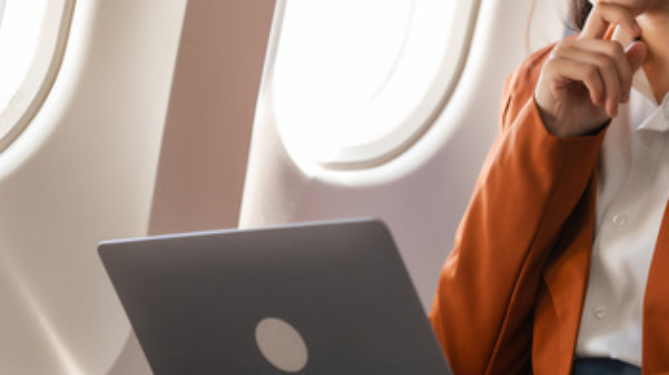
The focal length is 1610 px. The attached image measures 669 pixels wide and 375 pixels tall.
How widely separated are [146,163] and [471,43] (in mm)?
864

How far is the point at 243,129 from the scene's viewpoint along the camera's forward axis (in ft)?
10.0

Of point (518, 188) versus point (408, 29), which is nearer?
point (518, 188)

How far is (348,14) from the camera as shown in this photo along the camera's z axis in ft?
12.3

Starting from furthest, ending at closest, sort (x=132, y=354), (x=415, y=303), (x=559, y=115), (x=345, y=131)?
(x=345, y=131), (x=132, y=354), (x=559, y=115), (x=415, y=303)

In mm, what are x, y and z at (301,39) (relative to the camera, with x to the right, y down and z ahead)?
(-77, -343, 3736)

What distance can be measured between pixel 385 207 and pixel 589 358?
1178 millimetres

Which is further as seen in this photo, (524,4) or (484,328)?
(524,4)

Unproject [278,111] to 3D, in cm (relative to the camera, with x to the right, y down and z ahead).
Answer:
(-11, -15, 323)

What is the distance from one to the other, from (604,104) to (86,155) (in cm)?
122

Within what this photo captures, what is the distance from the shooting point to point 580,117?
7.33 ft

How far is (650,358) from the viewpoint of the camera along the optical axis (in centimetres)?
210

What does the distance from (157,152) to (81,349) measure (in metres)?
0.40

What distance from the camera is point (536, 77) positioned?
2.45m

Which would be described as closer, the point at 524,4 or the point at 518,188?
the point at 518,188

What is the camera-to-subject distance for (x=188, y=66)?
2.95 meters

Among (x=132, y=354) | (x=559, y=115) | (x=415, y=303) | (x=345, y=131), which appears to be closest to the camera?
(x=415, y=303)

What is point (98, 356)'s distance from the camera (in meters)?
3.04

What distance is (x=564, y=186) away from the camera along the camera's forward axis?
2.25 meters

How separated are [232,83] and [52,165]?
1.19 ft

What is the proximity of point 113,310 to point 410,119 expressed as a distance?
838mm

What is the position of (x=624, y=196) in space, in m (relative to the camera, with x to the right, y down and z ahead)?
(0.41, 0.01, 2.27)

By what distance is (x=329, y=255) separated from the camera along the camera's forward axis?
5.68 feet
